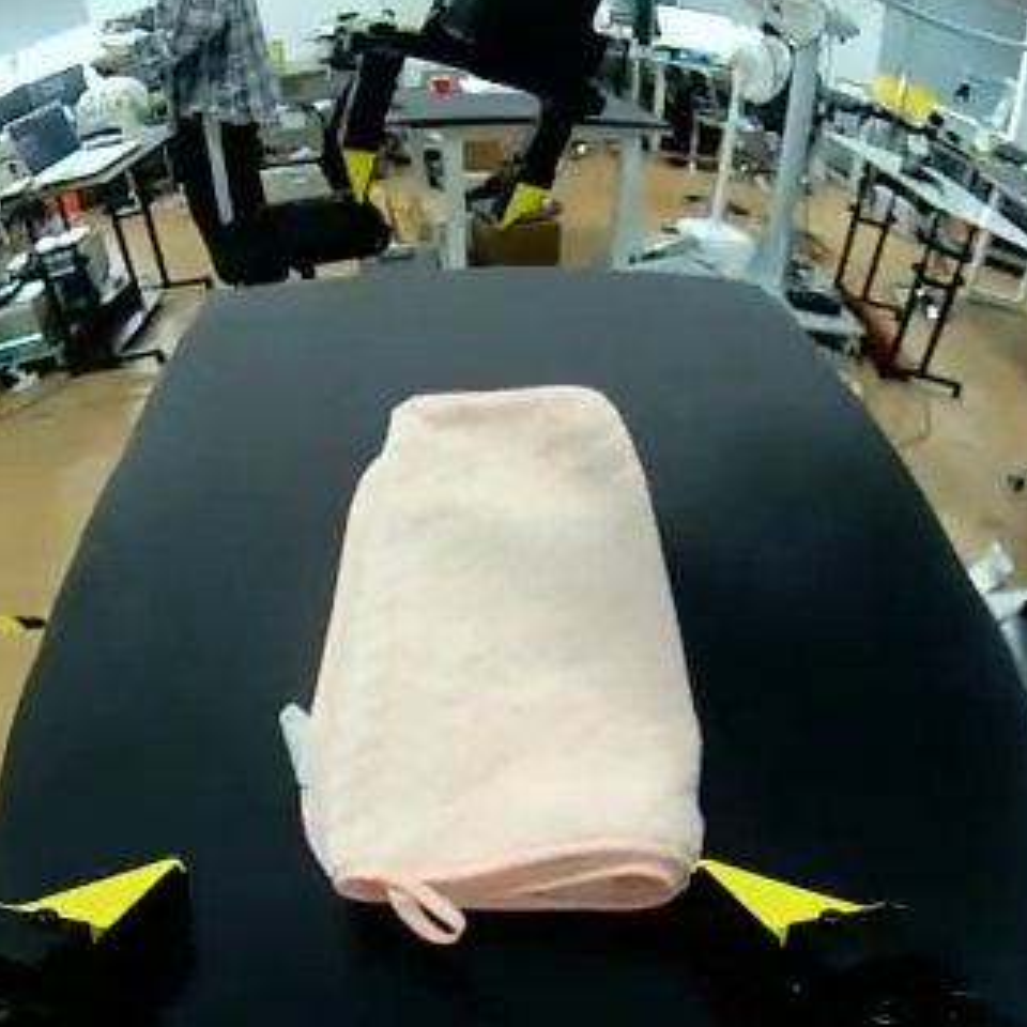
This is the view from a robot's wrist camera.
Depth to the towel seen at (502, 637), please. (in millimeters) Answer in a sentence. The towel seen at (502, 637) sits 342mm from the camera.
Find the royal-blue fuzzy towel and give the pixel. The camera can't see the royal-blue fuzzy towel from here.
